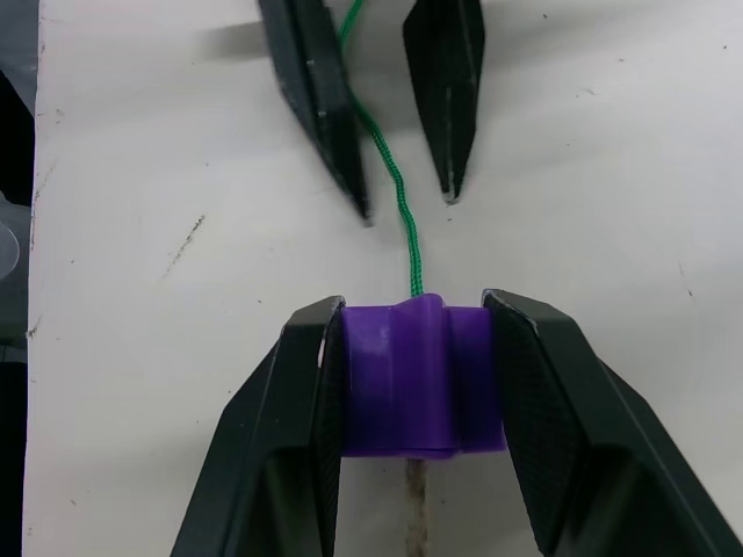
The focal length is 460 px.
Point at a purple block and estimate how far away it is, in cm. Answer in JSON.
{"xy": [422, 397], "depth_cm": 8.1}
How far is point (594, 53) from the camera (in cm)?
14.4
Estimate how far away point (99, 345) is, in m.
0.11
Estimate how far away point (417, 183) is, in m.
0.13
